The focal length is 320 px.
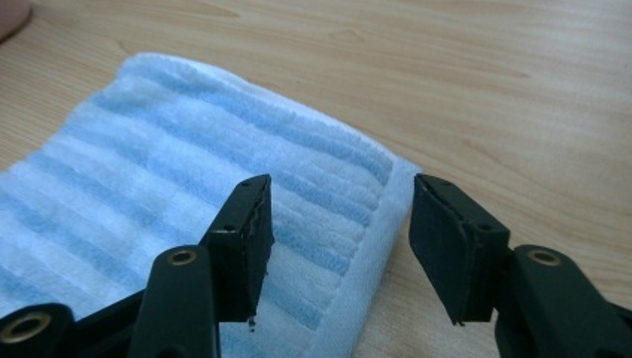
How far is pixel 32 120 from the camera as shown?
0.540 feet

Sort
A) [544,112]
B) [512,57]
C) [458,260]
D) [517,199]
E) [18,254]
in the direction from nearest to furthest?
[458,260], [18,254], [517,199], [544,112], [512,57]

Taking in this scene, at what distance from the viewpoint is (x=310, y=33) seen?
0.641 ft

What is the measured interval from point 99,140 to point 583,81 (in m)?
0.234

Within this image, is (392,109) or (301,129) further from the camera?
(392,109)

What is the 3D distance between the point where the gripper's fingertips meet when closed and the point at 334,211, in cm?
0.3

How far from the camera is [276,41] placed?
193mm

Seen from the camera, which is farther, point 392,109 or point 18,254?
point 392,109

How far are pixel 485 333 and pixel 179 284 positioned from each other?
0.100 m

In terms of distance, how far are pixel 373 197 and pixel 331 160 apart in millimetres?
21

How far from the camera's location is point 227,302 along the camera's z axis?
0.233ft

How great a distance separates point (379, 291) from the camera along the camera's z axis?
115mm

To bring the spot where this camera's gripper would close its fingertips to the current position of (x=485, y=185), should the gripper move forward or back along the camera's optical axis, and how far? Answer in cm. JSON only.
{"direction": "forward", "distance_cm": 2.4}

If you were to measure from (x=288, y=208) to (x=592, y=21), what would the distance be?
0.722 ft

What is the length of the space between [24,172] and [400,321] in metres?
0.149

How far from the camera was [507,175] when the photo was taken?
13.9 centimetres

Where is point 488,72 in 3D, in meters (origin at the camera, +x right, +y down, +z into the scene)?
(0.094, -0.058, 0.173)

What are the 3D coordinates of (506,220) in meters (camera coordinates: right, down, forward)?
(0.076, 0.016, 0.128)

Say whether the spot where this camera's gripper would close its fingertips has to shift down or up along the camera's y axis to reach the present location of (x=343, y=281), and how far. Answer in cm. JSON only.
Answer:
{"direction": "down", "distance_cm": 2.3}

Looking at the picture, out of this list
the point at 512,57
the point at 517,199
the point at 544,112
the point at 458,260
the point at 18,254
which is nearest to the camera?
the point at 458,260

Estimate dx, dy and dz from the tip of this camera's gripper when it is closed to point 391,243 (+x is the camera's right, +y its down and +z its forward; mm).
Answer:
(17, 14, -2)

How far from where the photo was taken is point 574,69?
6.79 inches

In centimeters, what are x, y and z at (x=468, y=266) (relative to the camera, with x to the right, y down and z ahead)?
(3.3, 1.9, 7.0)

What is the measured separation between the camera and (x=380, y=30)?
0.195 m

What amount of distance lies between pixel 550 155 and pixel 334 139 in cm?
10.0

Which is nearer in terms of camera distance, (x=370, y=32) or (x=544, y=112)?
(x=544, y=112)

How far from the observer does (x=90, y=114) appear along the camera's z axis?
13.9 centimetres
